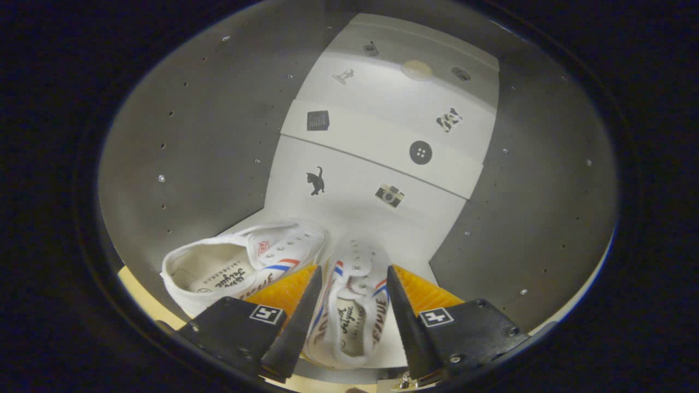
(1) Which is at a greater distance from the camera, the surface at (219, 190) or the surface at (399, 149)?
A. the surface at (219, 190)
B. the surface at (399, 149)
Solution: B
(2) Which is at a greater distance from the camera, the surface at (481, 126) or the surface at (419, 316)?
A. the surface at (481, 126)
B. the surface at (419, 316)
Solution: A
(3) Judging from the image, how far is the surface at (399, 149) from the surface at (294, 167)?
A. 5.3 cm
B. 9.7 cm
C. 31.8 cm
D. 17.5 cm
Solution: D
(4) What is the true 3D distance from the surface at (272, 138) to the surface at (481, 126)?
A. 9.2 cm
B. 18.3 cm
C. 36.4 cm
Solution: C
